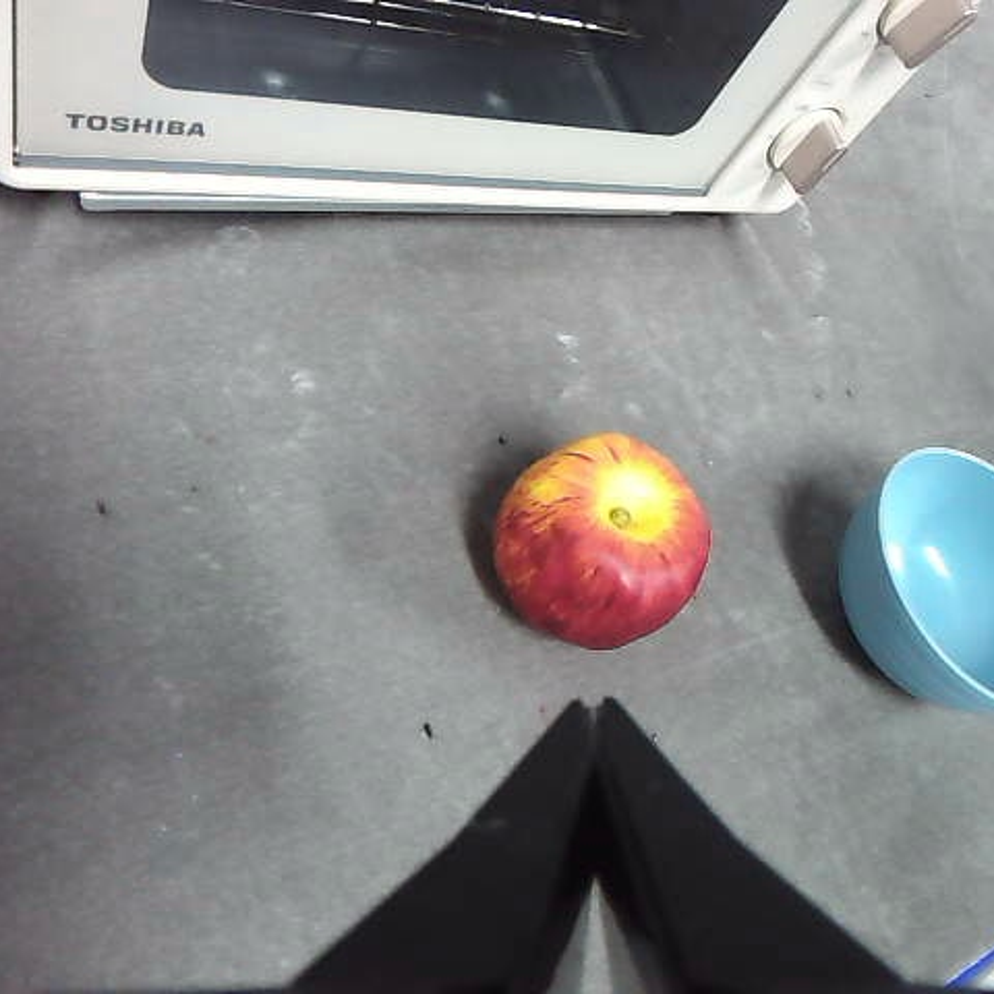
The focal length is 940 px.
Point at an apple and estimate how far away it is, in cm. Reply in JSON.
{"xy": [603, 539], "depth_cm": 30.8}
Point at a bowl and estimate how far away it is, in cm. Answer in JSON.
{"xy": [970, 582], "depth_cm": 46.3}
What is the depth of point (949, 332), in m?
0.591
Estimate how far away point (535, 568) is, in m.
0.315
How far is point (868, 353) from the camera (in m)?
0.541
